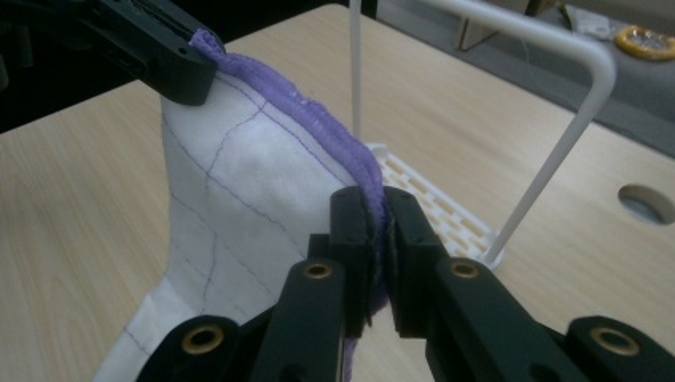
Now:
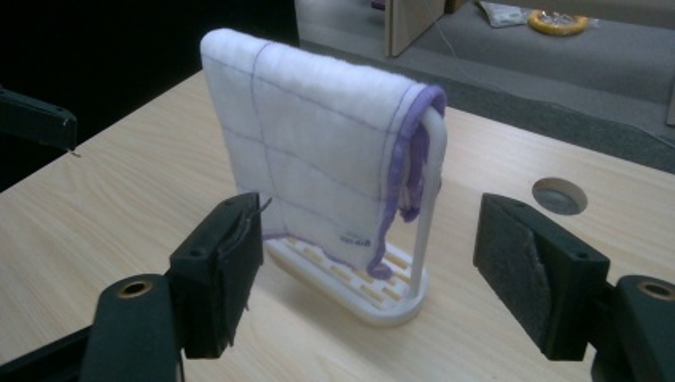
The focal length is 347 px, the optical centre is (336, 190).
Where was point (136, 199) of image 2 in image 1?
hidden
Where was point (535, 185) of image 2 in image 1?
[622, 189]
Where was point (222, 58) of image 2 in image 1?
out of view
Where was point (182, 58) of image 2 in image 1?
[258, 10]
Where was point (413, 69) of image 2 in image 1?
[480, 66]
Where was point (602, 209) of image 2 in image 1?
out of view
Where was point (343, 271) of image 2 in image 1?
hidden
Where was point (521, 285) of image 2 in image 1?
on the gripper
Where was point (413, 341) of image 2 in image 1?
hidden
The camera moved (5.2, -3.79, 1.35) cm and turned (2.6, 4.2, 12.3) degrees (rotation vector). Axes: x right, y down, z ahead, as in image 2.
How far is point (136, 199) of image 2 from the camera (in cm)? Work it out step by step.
In image 1: hidden, so can't triangulate
Depth ~ 39.2 cm
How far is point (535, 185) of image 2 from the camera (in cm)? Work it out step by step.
In image 1: (622, 189)
Lens distortion: small
Without the rotation = (622, 189) rotated by (-2.6, -4.2, -12.3) degrees = (576, 149)
Disparity in x = 576 - 535 = 41 px
Pixels from centre = 576 - 336 = 240 px
Depth = (focal length * move right - pixels from centre * move ahead) / disparity = (347 * 5.2 - 240 * 1.35) / 41 = (1804.4 - 324) / 41 = 1480.4 / 41 = 36.1 cm
